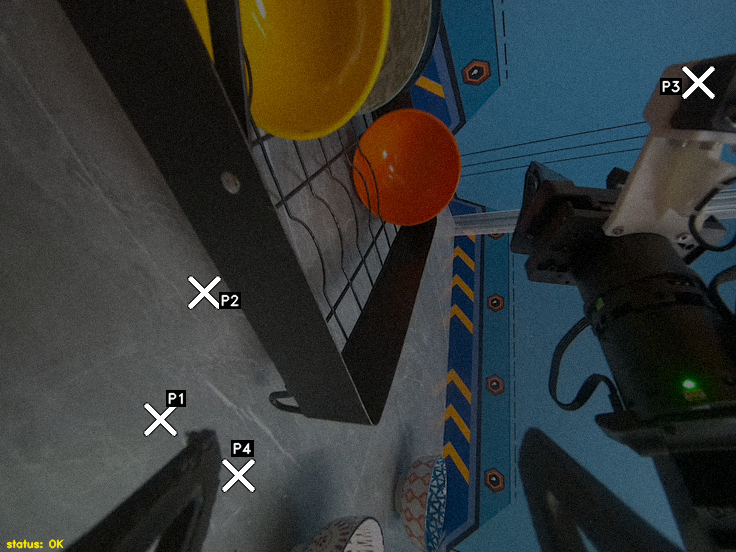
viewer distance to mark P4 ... 21.1 cm
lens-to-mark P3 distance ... 15.2 cm
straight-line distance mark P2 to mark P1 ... 6.6 cm
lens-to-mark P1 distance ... 16.7 cm
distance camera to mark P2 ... 18.7 cm
